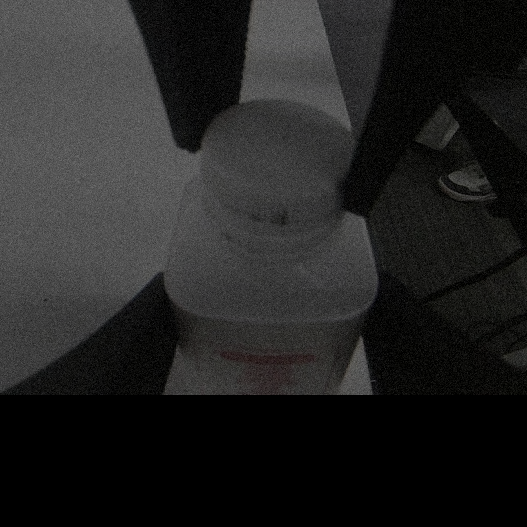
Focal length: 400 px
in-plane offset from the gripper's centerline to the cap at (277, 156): right: 0.000 m, then up: 0.048 m
